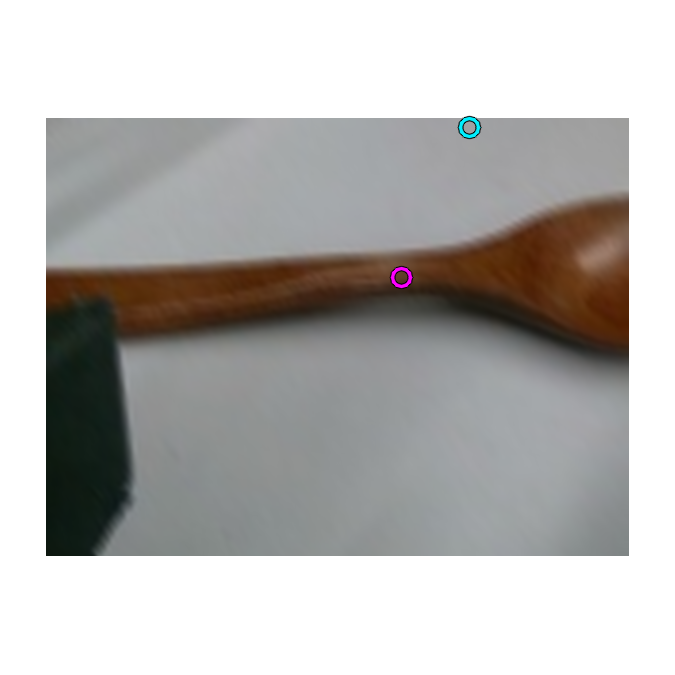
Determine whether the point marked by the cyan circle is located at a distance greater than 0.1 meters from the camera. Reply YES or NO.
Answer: YES
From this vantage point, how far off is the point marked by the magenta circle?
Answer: About 0.163 meters
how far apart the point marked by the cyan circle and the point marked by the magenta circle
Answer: About 0.065 meters
